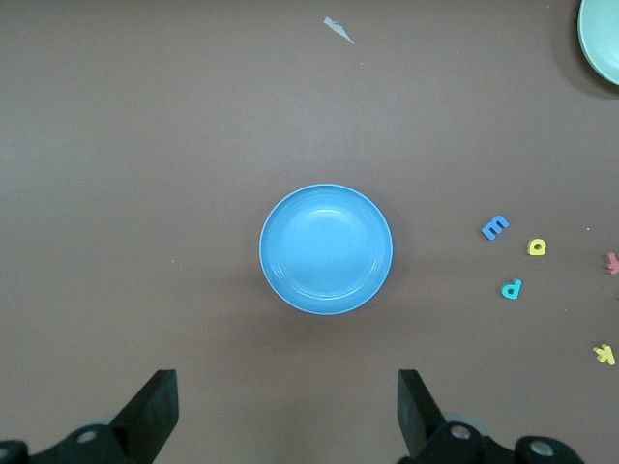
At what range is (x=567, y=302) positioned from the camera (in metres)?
0.576

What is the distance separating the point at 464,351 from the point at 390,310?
137 mm

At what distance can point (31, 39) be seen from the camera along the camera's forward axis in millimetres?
552

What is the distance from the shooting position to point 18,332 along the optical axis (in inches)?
24.20

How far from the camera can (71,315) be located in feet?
1.994

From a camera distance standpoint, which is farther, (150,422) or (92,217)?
(92,217)

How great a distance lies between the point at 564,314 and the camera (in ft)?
1.900

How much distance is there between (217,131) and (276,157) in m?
0.096

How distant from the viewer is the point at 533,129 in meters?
0.543

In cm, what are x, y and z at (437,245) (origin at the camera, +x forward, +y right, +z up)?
(57.1, 19.1, -1.3)

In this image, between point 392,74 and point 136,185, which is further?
point 136,185

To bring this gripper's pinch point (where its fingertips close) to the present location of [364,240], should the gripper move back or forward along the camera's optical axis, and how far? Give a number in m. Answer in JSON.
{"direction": "forward", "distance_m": 0.403}

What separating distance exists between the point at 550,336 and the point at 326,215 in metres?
0.402

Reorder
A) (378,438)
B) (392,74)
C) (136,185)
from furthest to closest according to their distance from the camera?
1. (378,438)
2. (136,185)
3. (392,74)

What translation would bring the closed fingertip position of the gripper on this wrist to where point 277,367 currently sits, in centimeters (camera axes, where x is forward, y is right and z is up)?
(44.2, -4.7, -15.1)

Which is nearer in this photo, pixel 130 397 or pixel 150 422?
pixel 150 422

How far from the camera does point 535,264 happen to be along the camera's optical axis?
22.45 inches

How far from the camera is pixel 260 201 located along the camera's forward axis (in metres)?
0.572

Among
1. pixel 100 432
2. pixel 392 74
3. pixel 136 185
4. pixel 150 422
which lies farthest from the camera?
pixel 136 185

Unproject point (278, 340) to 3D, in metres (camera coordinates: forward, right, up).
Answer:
(0.601, -0.055, -0.168)

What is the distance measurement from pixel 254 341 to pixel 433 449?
531mm

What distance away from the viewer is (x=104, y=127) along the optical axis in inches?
22.25

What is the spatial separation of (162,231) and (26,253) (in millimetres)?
228

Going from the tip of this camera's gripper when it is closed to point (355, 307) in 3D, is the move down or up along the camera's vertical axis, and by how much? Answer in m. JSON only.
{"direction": "down", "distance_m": 0.045}

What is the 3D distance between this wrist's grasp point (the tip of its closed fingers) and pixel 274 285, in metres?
0.405

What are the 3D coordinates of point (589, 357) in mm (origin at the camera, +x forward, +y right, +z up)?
(586, 437, -191)

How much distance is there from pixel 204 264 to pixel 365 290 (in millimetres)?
253
